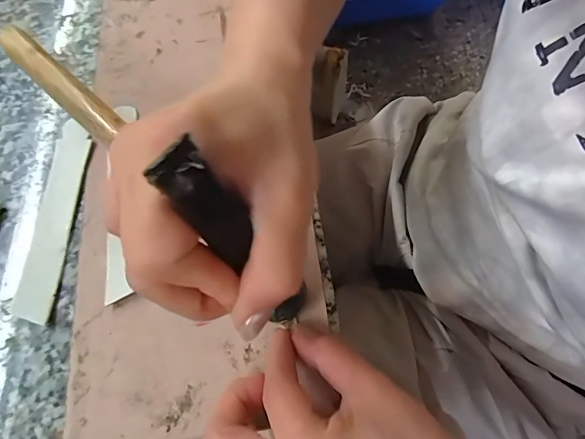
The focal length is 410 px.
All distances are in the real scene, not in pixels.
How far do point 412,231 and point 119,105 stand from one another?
252mm

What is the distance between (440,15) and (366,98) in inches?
18.67

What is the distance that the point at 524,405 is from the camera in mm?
306

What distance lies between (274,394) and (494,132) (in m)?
0.185

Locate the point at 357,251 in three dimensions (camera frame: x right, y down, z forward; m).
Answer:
(0.066, 0.032, 0.414)

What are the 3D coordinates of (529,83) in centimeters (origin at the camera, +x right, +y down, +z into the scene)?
(12.3, -7.0, 21.4)

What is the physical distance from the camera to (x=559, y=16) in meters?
0.201

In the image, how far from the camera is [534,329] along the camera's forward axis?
284mm

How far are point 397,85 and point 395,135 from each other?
3.226 ft

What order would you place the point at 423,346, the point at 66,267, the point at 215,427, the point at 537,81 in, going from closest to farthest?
the point at 215,427, the point at 537,81, the point at 66,267, the point at 423,346

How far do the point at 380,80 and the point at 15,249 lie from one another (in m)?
1.236

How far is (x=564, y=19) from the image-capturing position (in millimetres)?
200

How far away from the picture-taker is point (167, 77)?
1.070 ft

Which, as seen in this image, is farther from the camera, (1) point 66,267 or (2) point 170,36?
(2) point 170,36

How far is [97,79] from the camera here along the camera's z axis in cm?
32.9

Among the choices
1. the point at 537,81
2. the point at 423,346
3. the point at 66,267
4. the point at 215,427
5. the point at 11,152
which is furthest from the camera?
the point at 423,346

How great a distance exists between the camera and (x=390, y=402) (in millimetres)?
181

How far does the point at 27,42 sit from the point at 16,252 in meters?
0.126

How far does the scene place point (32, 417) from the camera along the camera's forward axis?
8.72 inches

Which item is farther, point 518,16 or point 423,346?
point 423,346

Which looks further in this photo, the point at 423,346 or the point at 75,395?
the point at 423,346

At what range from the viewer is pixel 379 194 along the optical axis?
39.9 cm

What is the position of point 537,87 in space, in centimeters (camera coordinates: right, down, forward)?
(12.5, -6.7, 21.1)
